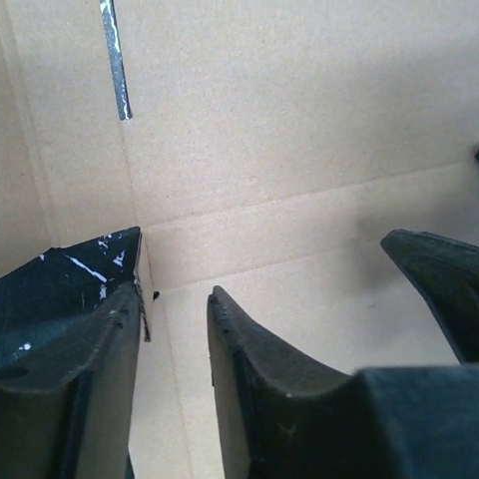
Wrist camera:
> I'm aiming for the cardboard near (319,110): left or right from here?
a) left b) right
b
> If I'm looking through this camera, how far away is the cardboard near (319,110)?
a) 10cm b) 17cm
b
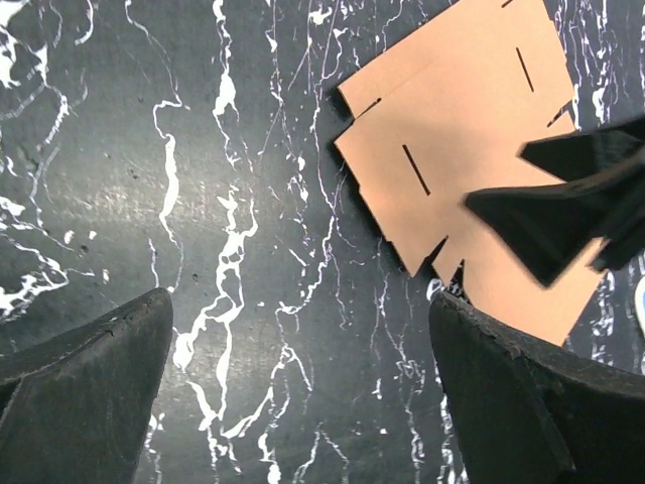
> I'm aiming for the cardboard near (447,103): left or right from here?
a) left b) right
b
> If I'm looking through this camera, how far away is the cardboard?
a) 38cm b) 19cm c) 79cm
a
